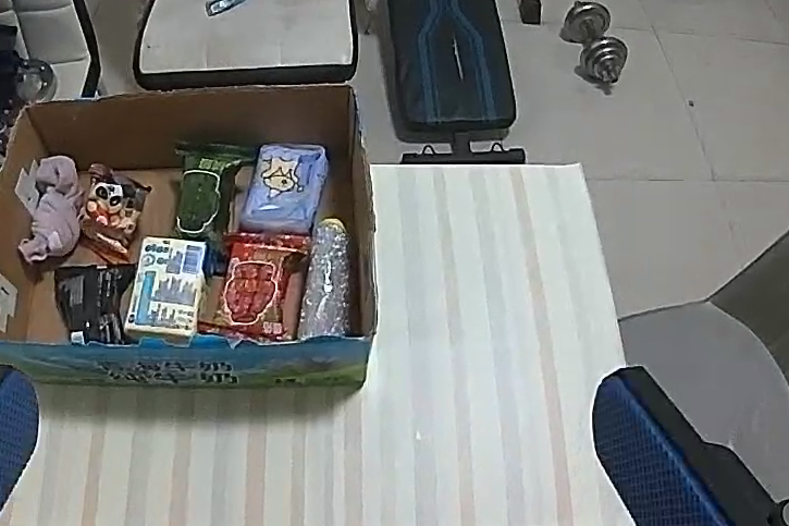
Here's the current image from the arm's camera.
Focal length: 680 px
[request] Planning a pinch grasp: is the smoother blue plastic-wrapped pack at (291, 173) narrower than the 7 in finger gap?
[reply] yep
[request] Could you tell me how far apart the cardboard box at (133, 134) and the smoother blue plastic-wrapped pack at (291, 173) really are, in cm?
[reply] Close to 16.9 cm.
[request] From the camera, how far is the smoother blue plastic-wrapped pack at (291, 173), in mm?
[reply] The depth is 667 mm.
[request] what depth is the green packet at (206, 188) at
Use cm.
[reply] Looks like 64.5 cm.
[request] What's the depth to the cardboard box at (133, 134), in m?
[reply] The depth is 0.679 m.
